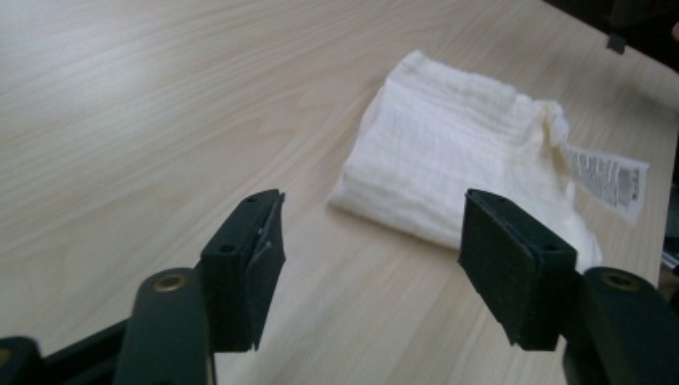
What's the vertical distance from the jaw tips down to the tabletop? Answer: 7.2 cm
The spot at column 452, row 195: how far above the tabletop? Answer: 2.4 cm
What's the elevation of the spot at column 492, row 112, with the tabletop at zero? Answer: 2.4 cm
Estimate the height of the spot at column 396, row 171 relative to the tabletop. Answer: 2.6 cm
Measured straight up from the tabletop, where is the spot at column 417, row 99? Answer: 1.7 cm
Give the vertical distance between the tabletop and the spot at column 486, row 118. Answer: 2.0 cm
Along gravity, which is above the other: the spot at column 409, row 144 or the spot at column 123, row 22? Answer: the spot at column 409, row 144
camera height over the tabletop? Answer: 16.3 cm
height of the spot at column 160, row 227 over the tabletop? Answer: 0.0 cm
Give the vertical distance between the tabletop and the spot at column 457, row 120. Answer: 1.5 cm
